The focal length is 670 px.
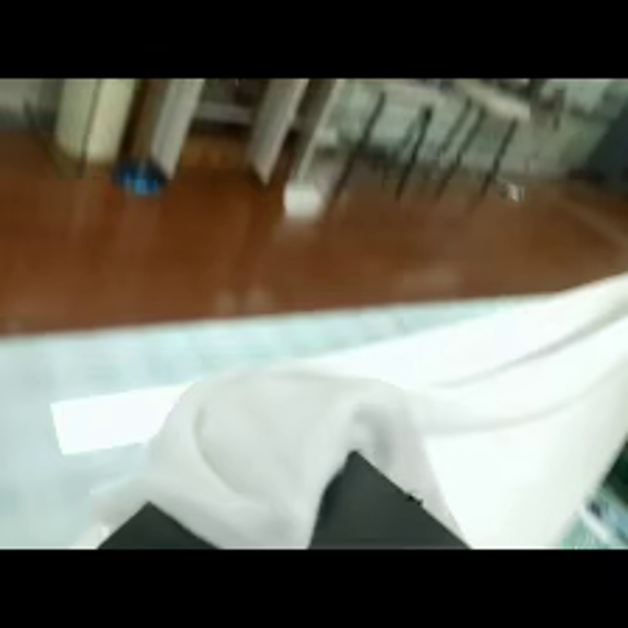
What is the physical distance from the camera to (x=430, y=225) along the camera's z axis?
3038mm

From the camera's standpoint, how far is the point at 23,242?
1.854 m

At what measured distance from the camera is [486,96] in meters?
3.058

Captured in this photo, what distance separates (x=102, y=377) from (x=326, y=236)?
72.48 inches

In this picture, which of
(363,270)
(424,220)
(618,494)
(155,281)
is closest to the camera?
(618,494)

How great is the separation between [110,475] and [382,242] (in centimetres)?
215.0

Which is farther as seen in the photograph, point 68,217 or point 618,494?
point 68,217

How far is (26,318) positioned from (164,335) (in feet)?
2.765

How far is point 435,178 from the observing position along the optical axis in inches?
139.68

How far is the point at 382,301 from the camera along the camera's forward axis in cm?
235.4

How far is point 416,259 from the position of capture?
2720 mm

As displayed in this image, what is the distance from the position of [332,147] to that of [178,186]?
0.896 metres

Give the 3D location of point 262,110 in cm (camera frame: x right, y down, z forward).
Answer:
(-12.2, -85.5, 268.2)

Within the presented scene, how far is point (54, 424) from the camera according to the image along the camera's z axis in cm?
74.0

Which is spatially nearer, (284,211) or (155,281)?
(155,281)

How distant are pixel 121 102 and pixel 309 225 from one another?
831mm

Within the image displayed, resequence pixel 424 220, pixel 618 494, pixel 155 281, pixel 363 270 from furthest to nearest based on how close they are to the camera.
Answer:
pixel 424 220 → pixel 363 270 → pixel 155 281 → pixel 618 494

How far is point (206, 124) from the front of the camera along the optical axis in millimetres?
2669

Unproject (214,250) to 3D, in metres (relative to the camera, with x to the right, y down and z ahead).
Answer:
(-0.256, -0.244, 2.211)

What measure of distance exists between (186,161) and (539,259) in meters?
1.712

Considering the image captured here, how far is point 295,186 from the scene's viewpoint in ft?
9.402

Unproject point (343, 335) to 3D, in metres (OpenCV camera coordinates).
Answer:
(0.082, 0.016, 1.094)

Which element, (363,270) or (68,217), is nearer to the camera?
(68,217)
